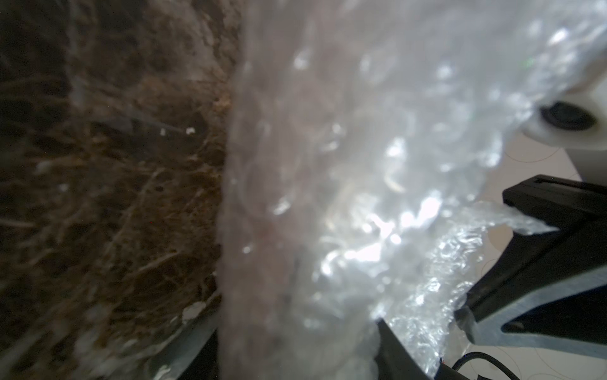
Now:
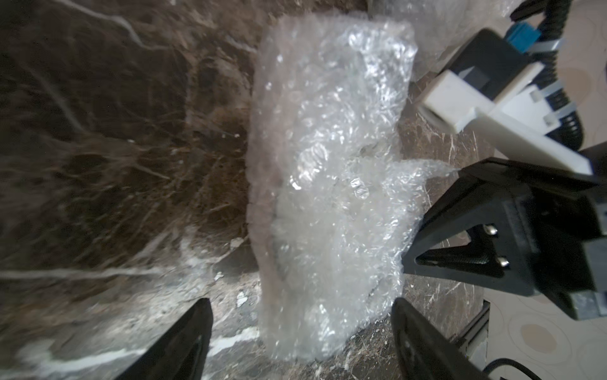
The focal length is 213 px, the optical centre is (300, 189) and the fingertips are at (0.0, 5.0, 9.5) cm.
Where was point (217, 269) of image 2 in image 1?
[158, 364]
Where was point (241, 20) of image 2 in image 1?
out of view
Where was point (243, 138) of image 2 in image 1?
[204, 135]
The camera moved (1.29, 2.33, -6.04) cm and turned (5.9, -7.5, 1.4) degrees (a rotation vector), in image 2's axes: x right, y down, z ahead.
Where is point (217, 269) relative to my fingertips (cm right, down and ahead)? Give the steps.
Match in image 1: (158, 364)
Lens distortion: small
Corrected for the turn = (158, 364) rotated by (-5.9, 7.5, -1.4) degrees = (189, 392)
Parallax in y = 392 - 269 = 123 px
Pixels from centre = 392 - 189 = 203 px
Depth = (focal length * move down - pixels from centre * move ahead) / parallax = (213 * 2.33 - 203 * (-6.04)) / 123 = (496.29 - (-1226.12)) / 123 = 1722.41 / 123 = 14.0 cm
Right of the camera ≈ -5.5 cm
Down from the camera ≈ 4.9 cm
From the fingertips = (right, down, depth) - fingertips = (-5.5, 4.9, 14.0) - (0.0, 5.0, 9.5) = (-5.5, -0.1, 4.5) cm
Between the fingers? no
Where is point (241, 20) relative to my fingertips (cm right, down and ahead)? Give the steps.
Match in image 1: out of view, so can't triangulate
Depth by eye ≈ 14.5 cm
Right of the camera ≈ -4.0 cm
Down from the camera ≈ -10.8 cm
From the fingertips = (right, down, depth) - fingertips = (-4.0, -10.8, 14.5) - (0.0, 5.0, 9.5) = (-4.0, -15.8, 5.0) cm
Between the fingers? no
